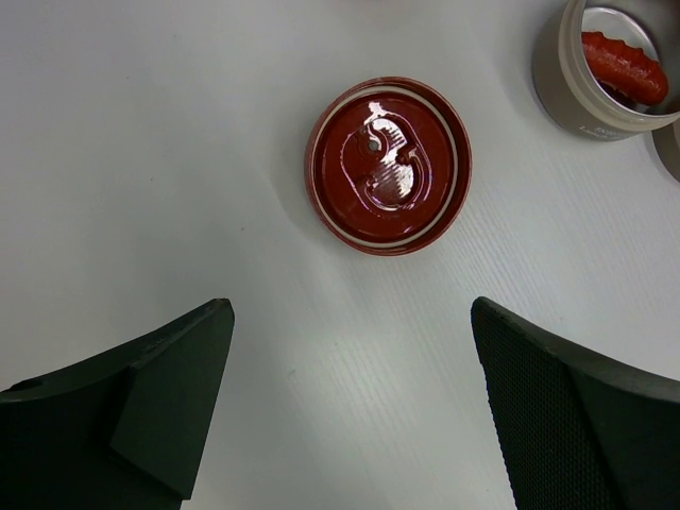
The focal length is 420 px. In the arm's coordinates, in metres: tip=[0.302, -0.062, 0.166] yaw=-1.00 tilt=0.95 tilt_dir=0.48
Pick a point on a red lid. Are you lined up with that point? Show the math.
Red lid: pixel (388, 164)
Spot straight below the gripper: (326, 297)
Offset right in the picture: about 0.042 m
Offset up in the picture: about 0.091 m
Picture right, in the arm's axes = (cos(yaw), sin(yaw)) = (cos(-1.00), sin(-1.00)) = (0.540, -0.841)
Picture up, in the arm's axes = (-sin(yaw), cos(yaw)) = (0.841, 0.540)
Move = offset right * picture right + offset up * picture up = 0.042 * (0.540, -0.841) + 0.091 * (0.841, 0.540) = (0.099, 0.014) m
Goal = tip + move = (0.302, -0.062) + (0.099, 0.014) = (0.401, -0.048) m
Distance to move = sqrt(0.099^2 + 0.014^2) = 0.100 m
Lined up (within 0.02 m)? 0.100 >= 0.02, so no
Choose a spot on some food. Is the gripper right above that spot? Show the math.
Food: pixel (619, 66)
Spot straight below the gripper: (326, 297)
Offset right in the picture: about 0.213 m
Offset up in the picture: about 0.166 m
Picture right, in the arm's axes = (cos(yaw), sin(yaw)) = (cos(-1.00), sin(-1.00)) = (0.540, -0.841)
Picture up, in the arm's axes = (-sin(yaw), cos(yaw)) = (0.841, 0.540)
Move = offset right * picture right + offset up * picture up = 0.213 * (0.540, -0.841) + 0.166 * (0.841, 0.540) = (0.255, -0.089) m
Goal = tip + move = (0.302, -0.062) + (0.255, -0.089) = (0.557, -0.151) m
Distance to move = sqrt(0.255^2 + (-0.089)^2) = 0.270 m
Lined up (within 0.02 m)? 0.270 >= 0.02, so no
